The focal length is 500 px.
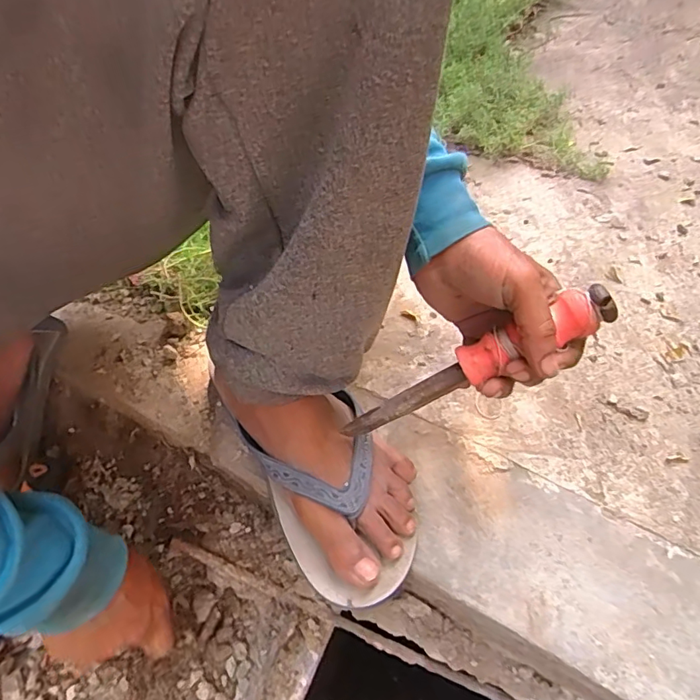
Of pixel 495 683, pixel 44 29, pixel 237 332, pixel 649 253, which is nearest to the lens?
pixel 44 29

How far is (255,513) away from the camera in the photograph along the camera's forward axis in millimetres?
484

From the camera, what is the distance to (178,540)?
18.42 inches

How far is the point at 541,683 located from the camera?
39.5cm

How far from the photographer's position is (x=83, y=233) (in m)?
0.321

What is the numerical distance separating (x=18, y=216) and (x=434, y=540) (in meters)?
0.358

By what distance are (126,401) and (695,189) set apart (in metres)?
0.780

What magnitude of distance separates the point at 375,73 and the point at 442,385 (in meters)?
0.211

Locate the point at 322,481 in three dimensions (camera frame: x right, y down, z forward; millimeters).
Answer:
(-20, 97, 369)

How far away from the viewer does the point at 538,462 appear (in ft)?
1.435

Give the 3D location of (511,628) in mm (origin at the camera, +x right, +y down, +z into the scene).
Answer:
(116, 200, 362)

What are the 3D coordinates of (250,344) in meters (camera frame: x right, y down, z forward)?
(-0.062, -0.003, 0.312)

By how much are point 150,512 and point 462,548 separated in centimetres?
30.2

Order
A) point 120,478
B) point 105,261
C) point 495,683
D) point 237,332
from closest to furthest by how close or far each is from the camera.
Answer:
point 237,332 → point 105,261 → point 495,683 → point 120,478

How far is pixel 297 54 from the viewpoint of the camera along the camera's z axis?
209 millimetres

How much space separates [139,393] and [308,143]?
334mm

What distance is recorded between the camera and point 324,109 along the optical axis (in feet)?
0.771

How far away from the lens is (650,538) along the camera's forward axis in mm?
401

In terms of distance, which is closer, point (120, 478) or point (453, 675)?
point (453, 675)

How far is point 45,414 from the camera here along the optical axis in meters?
0.527

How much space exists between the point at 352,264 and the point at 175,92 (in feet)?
0.376

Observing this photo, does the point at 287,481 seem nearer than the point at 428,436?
Yes

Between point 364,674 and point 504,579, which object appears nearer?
point 504,579
